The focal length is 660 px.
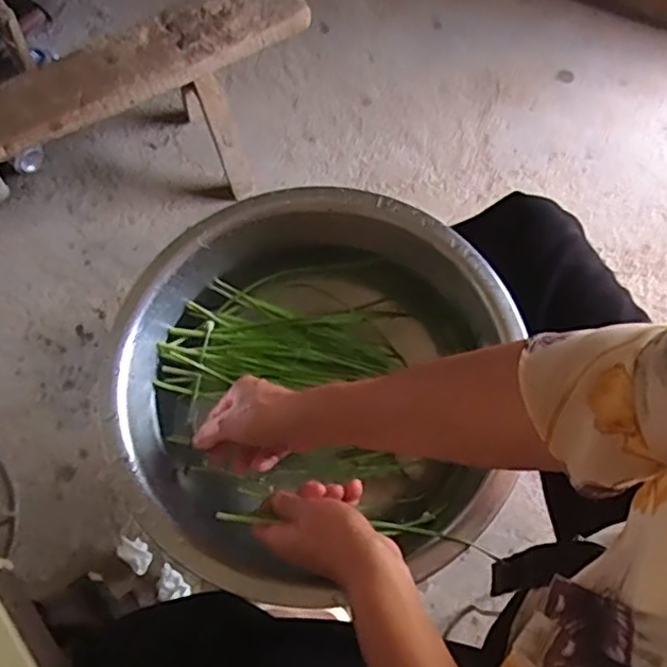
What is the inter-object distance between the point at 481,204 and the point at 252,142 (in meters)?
0.49

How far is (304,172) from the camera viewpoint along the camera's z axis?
1319 mm

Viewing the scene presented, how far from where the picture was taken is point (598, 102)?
1.42 m

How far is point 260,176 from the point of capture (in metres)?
1.29

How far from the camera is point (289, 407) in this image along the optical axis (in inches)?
20.99

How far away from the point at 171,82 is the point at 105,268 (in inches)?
15.60

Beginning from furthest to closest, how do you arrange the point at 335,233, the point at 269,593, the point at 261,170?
the point at 261,170 → the point at 335,233 → the point at 269,593

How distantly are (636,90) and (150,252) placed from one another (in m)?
1.09

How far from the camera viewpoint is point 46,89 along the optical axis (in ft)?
3.27

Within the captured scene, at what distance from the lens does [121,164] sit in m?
1.32

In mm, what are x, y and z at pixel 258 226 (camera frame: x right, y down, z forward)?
(-76, -109, 673)

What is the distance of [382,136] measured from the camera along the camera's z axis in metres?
1.38

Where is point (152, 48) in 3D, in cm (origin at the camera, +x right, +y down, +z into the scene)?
(-27.0, -42.6, 98.5)

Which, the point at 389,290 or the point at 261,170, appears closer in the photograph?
the point at 389,290

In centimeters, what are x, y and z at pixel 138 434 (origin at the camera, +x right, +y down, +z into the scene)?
(-17.8, 9.3, 60.2)

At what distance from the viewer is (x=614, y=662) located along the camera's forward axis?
30.4 cm

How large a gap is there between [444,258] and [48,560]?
82.9cm

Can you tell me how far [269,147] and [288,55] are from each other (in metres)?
0.20

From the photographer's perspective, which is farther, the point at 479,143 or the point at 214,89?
the point at 479,143

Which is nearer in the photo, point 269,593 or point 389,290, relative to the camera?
point 269,593

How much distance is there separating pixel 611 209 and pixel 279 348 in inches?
37.75

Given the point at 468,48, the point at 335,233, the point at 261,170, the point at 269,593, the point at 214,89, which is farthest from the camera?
the point at 468,48

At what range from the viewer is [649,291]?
1261 mm
